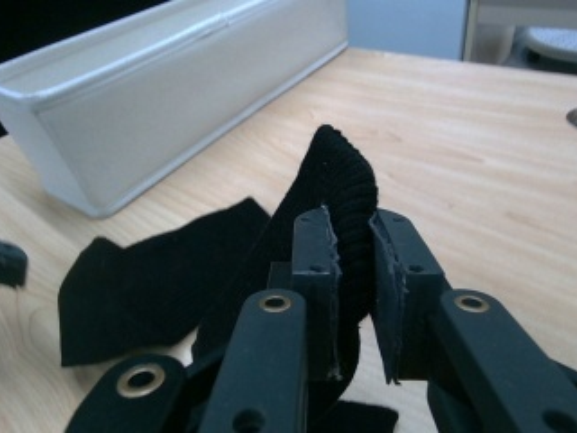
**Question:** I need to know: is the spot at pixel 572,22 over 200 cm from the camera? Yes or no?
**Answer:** no

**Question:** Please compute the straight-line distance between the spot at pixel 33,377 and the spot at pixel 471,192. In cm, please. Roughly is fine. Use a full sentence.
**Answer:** The 3D distance between the spot at pixel 33,377 and the spot at pixel 471,192 comes to 29 cm.

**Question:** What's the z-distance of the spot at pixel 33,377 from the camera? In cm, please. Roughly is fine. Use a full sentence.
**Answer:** Relative to the camera, the spot at pixel 33,377 sits at a depth of 22 cm.

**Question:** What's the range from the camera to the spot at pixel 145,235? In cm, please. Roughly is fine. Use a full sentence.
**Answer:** Measured from the camera, the spot at pixel 145,235 is 30 cm away.

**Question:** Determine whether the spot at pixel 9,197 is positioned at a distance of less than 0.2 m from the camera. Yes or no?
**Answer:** no

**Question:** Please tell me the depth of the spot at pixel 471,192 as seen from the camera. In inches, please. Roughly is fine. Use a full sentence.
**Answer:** From where the picture was taken, the spot at pixel 471,192 is about 11 in away.

